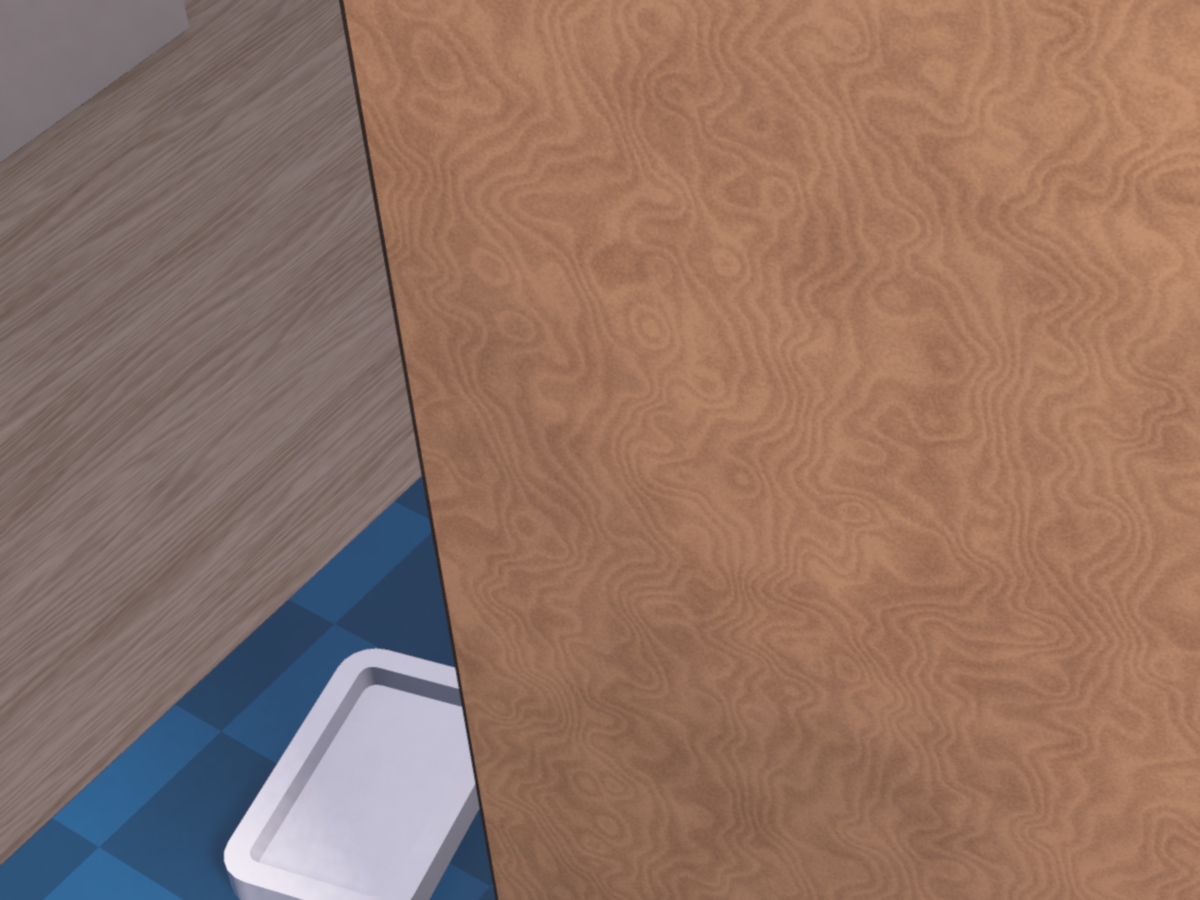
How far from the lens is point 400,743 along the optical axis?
824 mm

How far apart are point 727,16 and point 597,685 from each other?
0.176 m

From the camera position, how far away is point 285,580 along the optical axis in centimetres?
180.2

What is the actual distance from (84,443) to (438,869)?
47.28 inches

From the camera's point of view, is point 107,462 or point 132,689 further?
point 107,462

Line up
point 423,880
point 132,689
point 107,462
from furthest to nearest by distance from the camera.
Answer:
point 107,462 → point 132,689 → point 423,880

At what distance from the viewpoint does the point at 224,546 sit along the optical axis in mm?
1832

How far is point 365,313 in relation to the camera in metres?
2.013

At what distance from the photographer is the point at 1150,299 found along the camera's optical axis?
1.287 ft

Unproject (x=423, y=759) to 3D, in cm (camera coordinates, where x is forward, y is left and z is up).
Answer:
(81.8, 5.7, -10.1)

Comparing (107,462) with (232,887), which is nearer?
(232,887)

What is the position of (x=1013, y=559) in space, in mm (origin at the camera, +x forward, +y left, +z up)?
(444, -73, -19)

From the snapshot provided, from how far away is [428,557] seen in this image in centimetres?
88.9

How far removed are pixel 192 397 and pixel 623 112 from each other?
1574mm

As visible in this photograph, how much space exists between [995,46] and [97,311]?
173.2 cm

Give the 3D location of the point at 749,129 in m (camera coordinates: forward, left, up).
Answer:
(0.405, -0.024, 0.051)

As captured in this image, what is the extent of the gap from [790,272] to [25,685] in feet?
4.616

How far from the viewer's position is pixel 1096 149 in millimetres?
378

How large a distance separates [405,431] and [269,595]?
186 millimetres

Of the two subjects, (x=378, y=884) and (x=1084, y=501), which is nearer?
(x=1084, y=501)

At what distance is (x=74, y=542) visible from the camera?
1847 mm

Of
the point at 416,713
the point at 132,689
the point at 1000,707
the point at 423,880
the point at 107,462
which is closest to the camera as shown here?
the point at 1000,707

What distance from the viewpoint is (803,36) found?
15.26 inches
